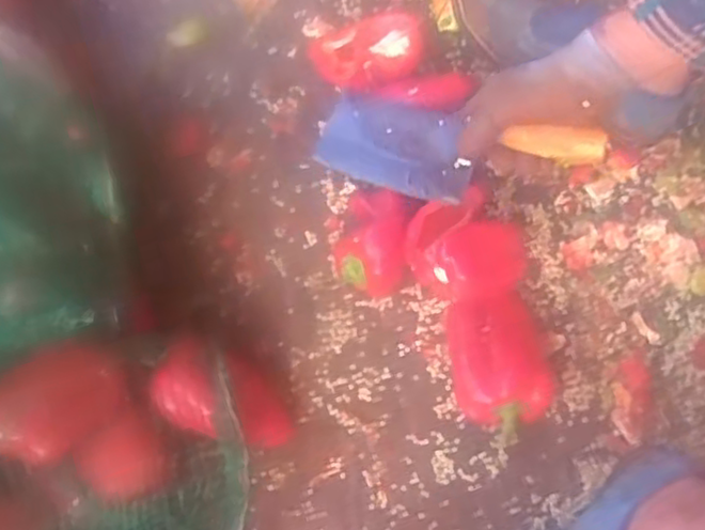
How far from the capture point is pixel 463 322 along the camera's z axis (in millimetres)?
637

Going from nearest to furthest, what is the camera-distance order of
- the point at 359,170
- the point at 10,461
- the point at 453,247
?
the point at 10,461
the point at 453,247
the point at 359,170

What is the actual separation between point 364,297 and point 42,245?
277 millimetres

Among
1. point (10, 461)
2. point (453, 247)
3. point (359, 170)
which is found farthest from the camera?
point (359, 170)

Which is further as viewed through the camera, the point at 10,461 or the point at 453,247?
the point at 453,247

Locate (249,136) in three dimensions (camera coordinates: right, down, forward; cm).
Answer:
(-9.8, -12.2, 70.9)

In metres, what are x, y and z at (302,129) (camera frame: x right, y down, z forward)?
(-0.048, -0.129, 0.716)

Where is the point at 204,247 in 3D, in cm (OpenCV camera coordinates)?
(-13.4, -1.6, 67.9)

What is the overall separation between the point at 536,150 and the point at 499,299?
13.4 centimetres

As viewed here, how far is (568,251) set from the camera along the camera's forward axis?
0.678 metres

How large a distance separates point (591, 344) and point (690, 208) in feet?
0.543

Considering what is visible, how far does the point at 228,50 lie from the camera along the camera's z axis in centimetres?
73.4

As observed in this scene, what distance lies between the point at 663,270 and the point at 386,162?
27.5 cm

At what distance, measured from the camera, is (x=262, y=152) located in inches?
27.82

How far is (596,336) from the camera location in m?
0.673

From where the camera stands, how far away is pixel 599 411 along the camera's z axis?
25.55 inches

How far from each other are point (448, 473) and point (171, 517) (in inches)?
9.18

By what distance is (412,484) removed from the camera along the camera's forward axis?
0.632 meters

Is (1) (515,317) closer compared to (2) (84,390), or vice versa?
(2) (84,390)

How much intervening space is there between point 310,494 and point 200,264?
0.223 meters

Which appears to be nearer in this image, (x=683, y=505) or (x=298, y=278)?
(x=683, y=505)

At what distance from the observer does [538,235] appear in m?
0.688

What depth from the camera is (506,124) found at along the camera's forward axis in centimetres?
61.5
